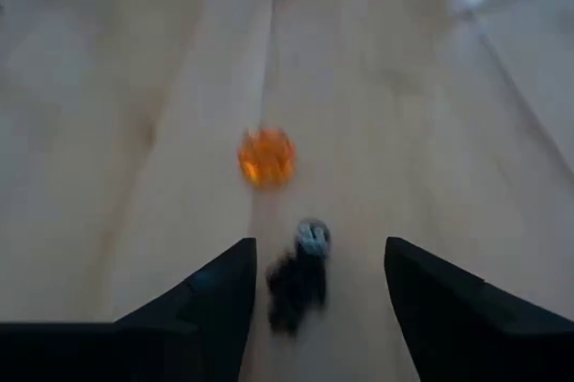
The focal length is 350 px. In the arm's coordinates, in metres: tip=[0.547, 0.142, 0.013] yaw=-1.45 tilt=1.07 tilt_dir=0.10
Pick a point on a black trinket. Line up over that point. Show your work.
Black trinket: pixel (299, 273)
Where the gripper would land: (315, 266)
Offset right in the picture ≈ -0.005 m
Offset up in the picture ≈ -0.002 m
Picture right, in the arm's axes = (cos(yaw), sin(yaw)) = (cos(-1.45), sin(-1.45)) = (0.121, -0.993)
Picture up, in the arm's axes = (-sin(yaw), cos(yaw)) = (0.993, 0.121)
Move = offset right × picture right + offset up × picture up = -0.005 × (0.121, -0.993) + (-0.002) × (0.993, 0.121) = (-0.003, 0.005) m
Goal = tip + move = (0.547, 0.142) + (-0.003, 0.005) = (0.544, 0.147) m
Distance to move = √((-0.003)² + 0.005²) = 0.006 m
Lined up to begin with (within 0.02 m)? 0.006 < 0.02, so yes
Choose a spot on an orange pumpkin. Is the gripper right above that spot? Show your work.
Orange pumpkin: pixel (266, 157)
Where the gripper would land: (315, 266)
Offset right in the picture ≈ -0.018 m
Offset up in the picture ≈ 0.048 m
Picture right, in the arm's axes = (cos(yaw), sin(yaw)) = (cos(-1.45), sin(-1.45)) = (0.121, -0.993)
Picture up, in the arm's axes = (-sin(yaw), cos(yaw)) = (0.993, 0.121)
Move = offset right × picture right + offset up × picture up = -0.018 × (0.121, -0.993) + 0.048 × (0.993, 0.121) = (0.045, 0.024) m
Goal = tip + move = (0.547, 0.142) + (0.045, 0.024) = (0.592, 0.166) m
Distance to move = √(0.045² + 0.024²) = 0.051 m
Lined up (within 0.02 m)? 0.051 ≥ 0.02, so no
